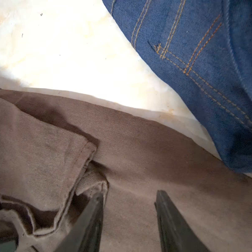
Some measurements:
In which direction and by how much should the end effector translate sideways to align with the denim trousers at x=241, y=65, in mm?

For the denim trousers at x=241, y=65: 69 mm right.

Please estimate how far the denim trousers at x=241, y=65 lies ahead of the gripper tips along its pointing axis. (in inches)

Roughly 1.2 in ahead of the tips.

